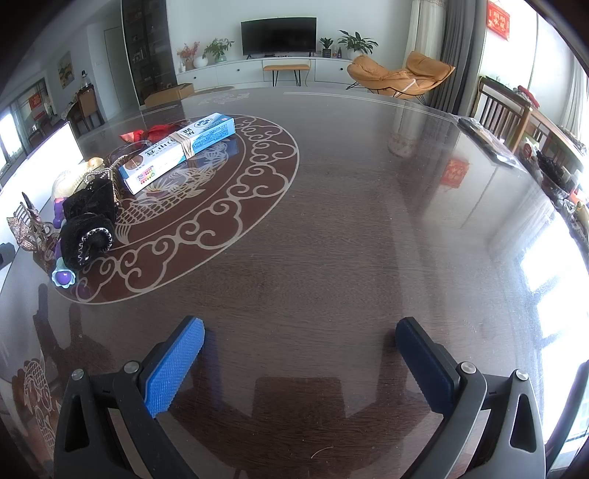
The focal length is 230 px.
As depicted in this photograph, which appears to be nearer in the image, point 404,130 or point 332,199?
point 332,199

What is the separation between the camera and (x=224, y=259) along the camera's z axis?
0.463 ft

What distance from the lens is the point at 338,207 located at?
0.169 metres

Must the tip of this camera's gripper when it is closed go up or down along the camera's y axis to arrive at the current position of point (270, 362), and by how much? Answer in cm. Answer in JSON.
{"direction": "down", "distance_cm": 1.8}

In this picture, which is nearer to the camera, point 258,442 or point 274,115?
point 258,442

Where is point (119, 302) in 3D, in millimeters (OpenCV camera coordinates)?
(-124, 34, 120)

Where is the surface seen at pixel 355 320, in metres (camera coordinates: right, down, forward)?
(0.032, 0.036, 0.118)

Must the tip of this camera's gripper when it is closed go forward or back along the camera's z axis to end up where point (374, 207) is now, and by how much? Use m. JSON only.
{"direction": "forward", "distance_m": 0.040}

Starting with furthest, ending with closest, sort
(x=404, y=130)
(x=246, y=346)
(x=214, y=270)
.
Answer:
(x=404, y=130) > (x=214, y=270) > (x=246, y=346)

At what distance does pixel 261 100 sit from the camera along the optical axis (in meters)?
0.346

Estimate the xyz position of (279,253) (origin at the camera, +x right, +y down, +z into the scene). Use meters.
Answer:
(-0.011, 0.000, 0.144)

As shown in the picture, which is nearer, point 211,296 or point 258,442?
point 258,442

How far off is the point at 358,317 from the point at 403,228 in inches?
3.20

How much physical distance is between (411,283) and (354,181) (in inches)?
4.08

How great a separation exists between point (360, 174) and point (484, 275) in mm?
141

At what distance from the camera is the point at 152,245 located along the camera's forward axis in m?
0.148

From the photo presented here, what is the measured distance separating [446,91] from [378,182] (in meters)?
2.463

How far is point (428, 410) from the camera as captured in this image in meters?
0.084

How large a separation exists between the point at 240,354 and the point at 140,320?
0.071 m

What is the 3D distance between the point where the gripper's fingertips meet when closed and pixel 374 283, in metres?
0.049

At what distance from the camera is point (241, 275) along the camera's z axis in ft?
0.441

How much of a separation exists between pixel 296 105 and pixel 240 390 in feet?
1.275

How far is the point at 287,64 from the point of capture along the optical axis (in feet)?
6.335

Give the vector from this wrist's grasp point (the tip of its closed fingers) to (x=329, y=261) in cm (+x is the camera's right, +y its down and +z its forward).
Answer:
(1.9, -3.1, 1.1)

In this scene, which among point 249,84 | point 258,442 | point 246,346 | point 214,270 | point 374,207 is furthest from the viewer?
point 249,84

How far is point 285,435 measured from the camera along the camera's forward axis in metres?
0.082

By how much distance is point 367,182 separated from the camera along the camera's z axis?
189 mm
